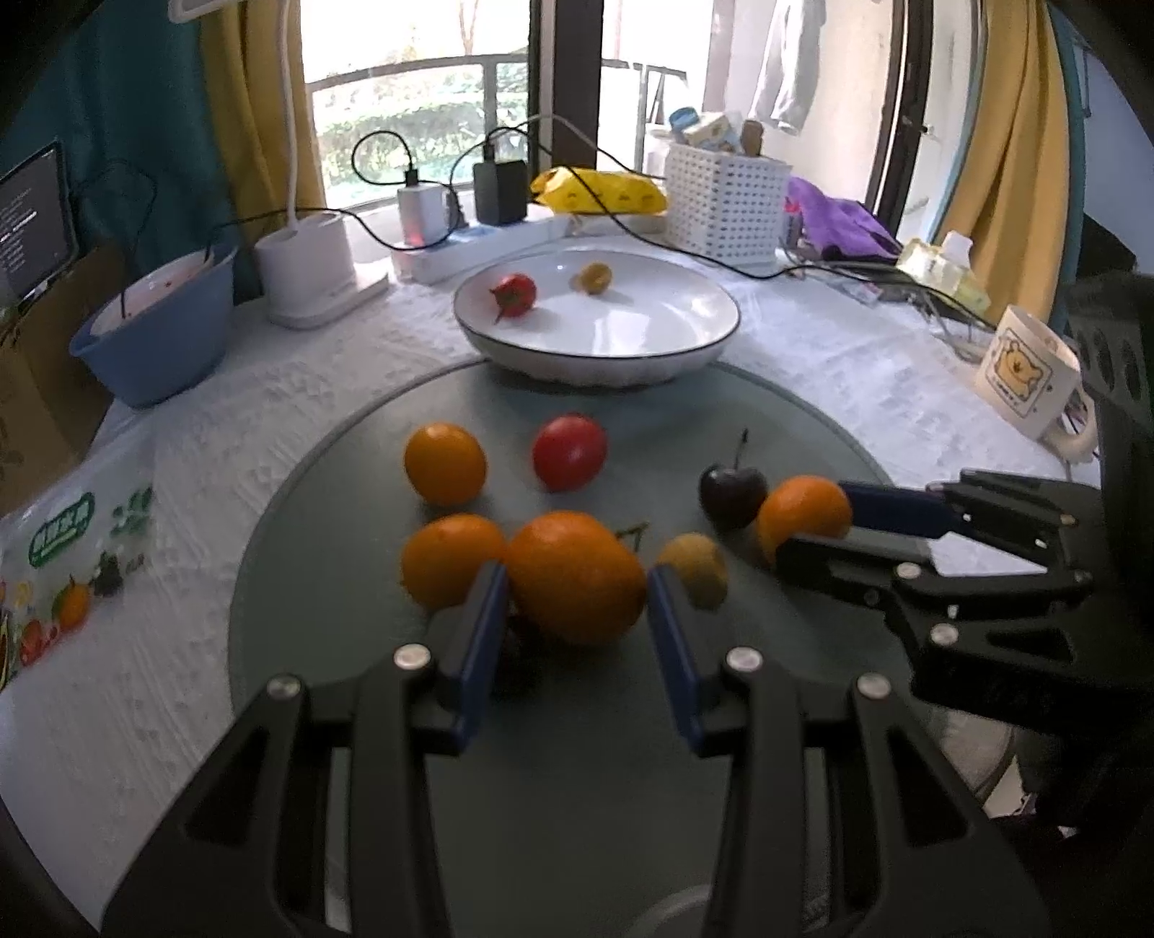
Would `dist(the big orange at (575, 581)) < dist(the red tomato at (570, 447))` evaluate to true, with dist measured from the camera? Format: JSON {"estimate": "yes"}
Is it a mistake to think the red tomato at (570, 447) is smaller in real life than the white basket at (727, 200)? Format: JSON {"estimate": "no"}
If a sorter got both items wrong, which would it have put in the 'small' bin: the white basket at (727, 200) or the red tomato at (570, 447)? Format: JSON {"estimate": "the white basket"}
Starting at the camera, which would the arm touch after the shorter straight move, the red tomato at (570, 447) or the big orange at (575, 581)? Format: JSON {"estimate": "the big orange"}
